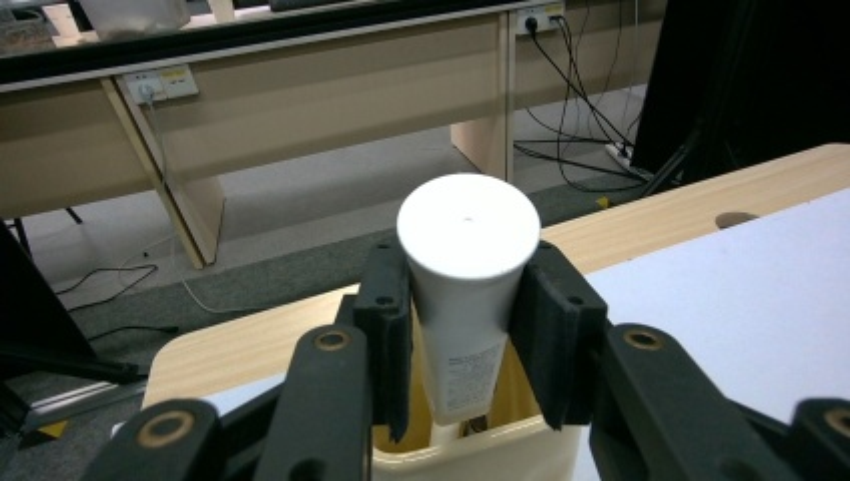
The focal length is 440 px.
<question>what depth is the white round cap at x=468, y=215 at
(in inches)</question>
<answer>Looks like 3.6 in.</answer>
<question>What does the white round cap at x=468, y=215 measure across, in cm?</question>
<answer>It measures about 2.9 cm.</answer>
